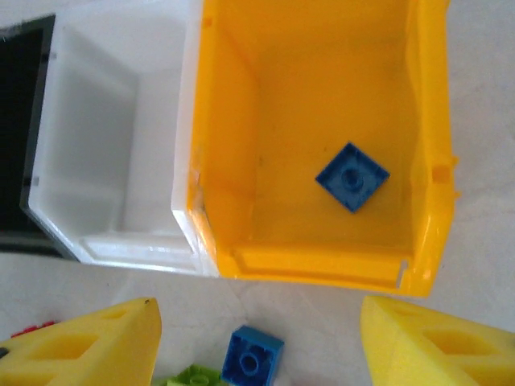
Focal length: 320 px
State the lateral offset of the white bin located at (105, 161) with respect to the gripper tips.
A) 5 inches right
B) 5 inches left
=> B
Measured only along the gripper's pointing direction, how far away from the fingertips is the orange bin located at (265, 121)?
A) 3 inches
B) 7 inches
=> B
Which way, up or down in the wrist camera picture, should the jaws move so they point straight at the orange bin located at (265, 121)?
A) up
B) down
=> A
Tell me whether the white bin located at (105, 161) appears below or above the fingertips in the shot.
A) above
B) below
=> A
